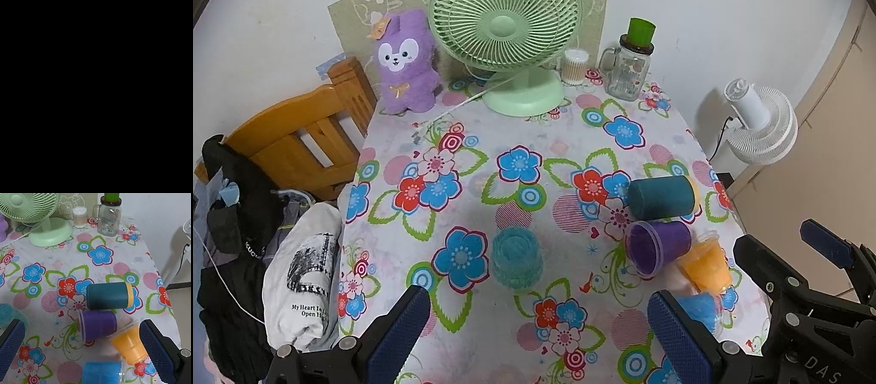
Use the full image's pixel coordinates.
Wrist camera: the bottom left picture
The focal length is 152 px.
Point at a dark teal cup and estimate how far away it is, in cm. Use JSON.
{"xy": [109, 296], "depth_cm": 34.3}
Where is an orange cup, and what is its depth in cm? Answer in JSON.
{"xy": [128, 345], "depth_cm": 27.3}
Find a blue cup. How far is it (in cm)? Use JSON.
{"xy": [101, 376], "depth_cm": 23.1}
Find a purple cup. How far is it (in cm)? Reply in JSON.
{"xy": [98, 325], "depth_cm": 29.3}
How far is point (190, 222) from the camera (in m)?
0.53
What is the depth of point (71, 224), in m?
0.60
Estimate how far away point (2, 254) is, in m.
0.52
